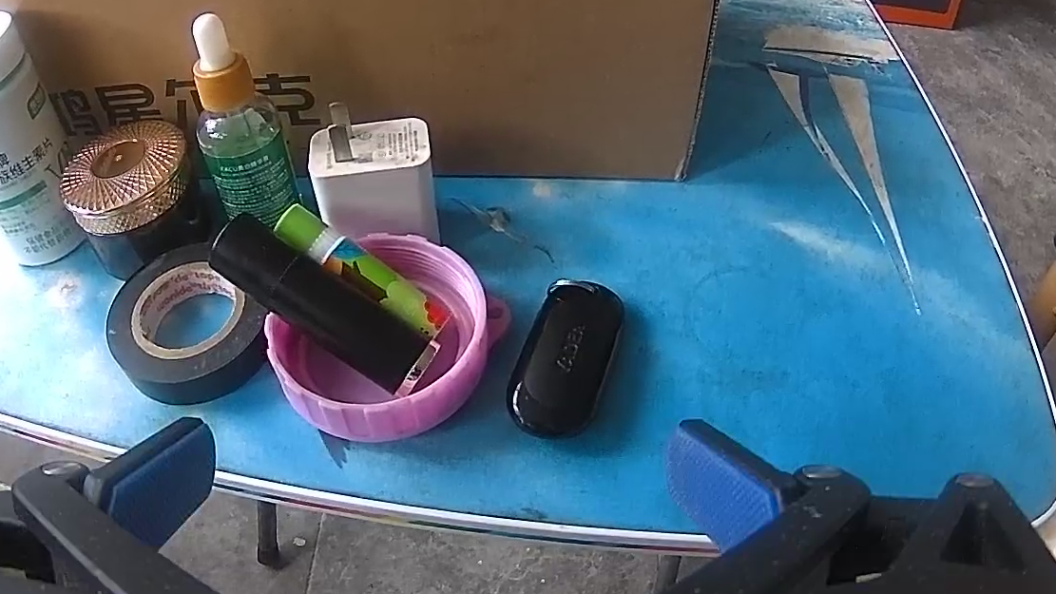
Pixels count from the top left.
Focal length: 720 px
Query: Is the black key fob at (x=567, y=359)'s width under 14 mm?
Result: No
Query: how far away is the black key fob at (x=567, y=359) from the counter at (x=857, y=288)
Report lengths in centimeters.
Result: My estimate is 13.5 cm.
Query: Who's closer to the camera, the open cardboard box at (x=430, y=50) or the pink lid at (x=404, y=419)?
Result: Should be the pink lid.
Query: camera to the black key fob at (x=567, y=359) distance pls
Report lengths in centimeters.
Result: Estimated at 23.4 cm.
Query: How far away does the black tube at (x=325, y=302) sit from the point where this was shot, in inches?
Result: Close to 9.0 in.
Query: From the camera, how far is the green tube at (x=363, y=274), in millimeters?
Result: Roughly 240 mm from the viewpoint.
